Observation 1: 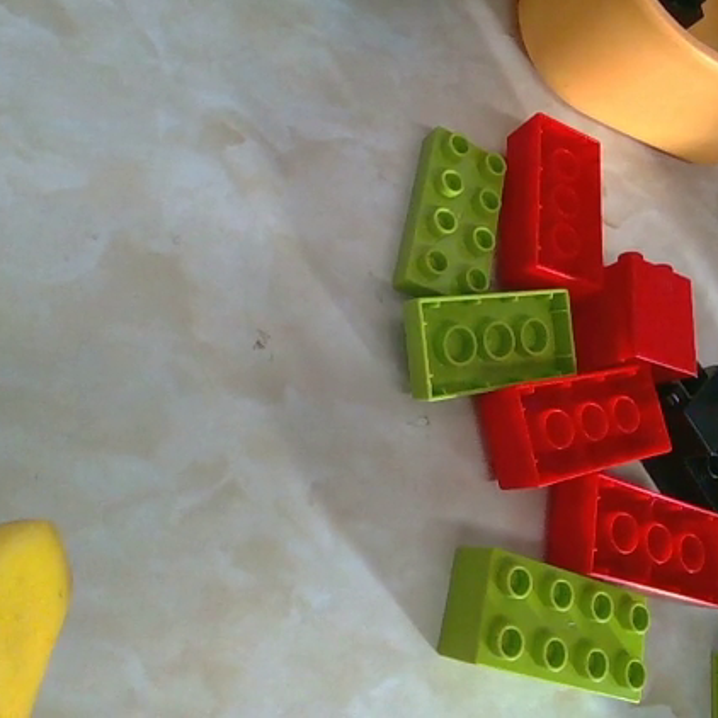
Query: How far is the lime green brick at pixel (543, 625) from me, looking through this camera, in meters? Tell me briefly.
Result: The lime green brick at pixel (543, 625) is at a depth of 0.194 m.
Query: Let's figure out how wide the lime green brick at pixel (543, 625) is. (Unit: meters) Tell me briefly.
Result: For the lime green brick at pixel (543, 625), the width is 0.030 m.
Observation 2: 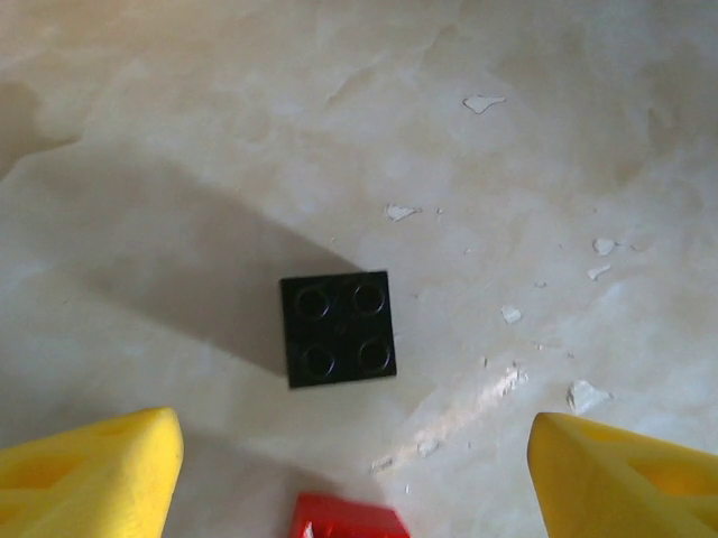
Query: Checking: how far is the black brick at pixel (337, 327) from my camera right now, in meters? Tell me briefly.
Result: In camera coordinates, the black brick at pixel (337, 327) has a depth of 0.125 m.
